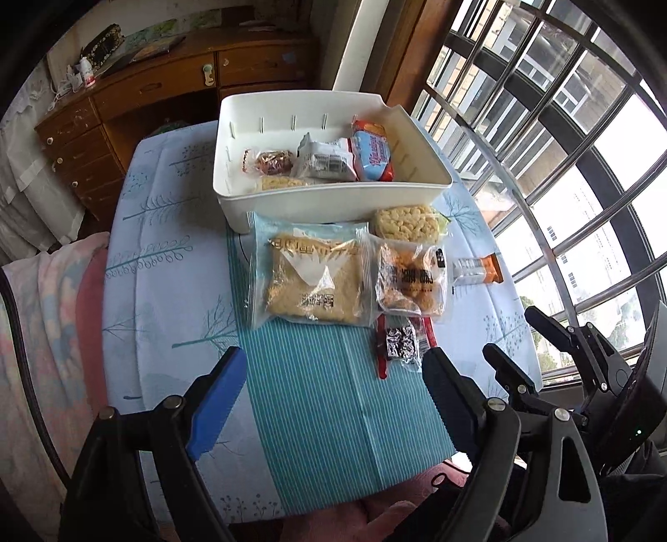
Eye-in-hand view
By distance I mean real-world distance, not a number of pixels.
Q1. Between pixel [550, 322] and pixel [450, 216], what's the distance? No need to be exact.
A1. 30 cm

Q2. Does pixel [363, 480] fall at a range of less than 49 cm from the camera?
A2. Yes

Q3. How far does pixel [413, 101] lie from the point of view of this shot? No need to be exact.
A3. 62 cm

